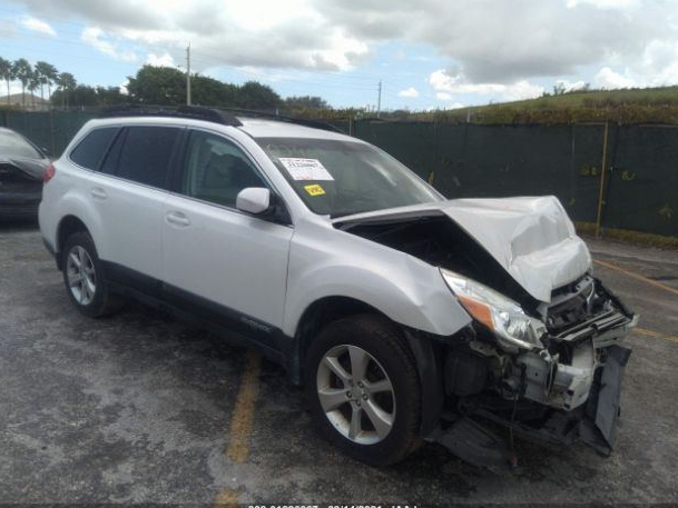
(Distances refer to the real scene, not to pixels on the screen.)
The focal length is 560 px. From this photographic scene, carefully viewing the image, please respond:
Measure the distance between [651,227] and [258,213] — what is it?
858 centimetres

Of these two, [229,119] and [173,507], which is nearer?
[173,507]

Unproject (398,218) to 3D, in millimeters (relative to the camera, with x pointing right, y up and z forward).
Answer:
(310, 187, 2930)

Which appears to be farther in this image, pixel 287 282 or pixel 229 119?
pixel 229 119

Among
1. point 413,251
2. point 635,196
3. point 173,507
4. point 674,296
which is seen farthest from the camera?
point 635,196

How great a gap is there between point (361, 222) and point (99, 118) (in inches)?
127

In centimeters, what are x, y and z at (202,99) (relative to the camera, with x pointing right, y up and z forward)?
(-1713, 1936, 6987)

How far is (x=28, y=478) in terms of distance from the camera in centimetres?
267

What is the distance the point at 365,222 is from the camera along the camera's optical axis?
3.01 m

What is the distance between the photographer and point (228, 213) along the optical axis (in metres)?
3.48

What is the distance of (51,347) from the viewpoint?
4215mm

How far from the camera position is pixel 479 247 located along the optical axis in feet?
9.28

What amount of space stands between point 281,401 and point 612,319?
2.01 m

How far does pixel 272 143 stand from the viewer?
142 inches

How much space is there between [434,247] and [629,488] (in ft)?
5.14

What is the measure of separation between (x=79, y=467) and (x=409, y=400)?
1660 millimetres

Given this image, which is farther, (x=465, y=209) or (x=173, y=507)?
(x=465, y=209)

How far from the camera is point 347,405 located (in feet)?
9.82

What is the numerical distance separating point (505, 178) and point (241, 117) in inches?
305

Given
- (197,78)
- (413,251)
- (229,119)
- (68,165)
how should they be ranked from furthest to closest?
1. (197,78)
2. (68,165)
3. (229,119)
4. (413,251)

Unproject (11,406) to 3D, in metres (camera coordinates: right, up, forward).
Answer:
(-1.94, -0.90, 3.33)

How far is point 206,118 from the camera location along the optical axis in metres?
3.93

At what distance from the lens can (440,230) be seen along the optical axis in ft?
10.1
